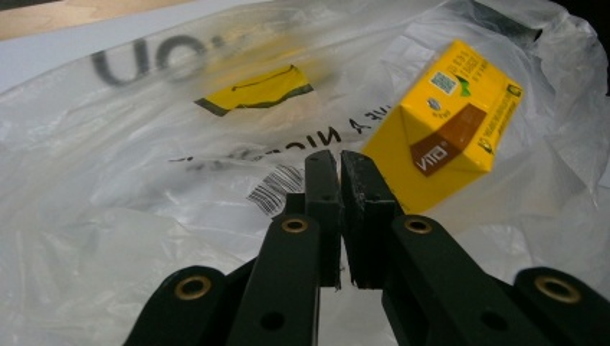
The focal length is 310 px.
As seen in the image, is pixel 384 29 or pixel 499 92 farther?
pixel 384 29

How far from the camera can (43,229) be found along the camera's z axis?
161mm

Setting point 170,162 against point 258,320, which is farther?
point 170,162

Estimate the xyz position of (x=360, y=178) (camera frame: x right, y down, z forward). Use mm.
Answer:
(16, 2, 88)

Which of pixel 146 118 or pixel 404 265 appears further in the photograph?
pixel 146 118

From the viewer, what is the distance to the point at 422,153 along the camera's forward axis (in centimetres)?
11.9

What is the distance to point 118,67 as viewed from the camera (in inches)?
8.68

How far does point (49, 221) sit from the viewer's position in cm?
16.4

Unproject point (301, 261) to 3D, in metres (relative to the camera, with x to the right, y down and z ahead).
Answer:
(0.000, 0.018, 0.062)

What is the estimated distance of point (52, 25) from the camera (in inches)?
9.73

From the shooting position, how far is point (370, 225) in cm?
7.8

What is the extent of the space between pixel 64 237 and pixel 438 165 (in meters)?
0.184

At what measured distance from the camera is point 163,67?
0.230 m

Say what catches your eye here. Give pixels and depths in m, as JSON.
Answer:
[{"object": "yellow carton", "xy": [442, 126], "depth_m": 0.112}]

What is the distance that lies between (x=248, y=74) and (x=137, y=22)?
0.322ft

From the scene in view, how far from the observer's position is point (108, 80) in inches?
8.41

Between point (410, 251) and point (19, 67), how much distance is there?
0.263 m

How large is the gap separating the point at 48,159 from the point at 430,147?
0.206m
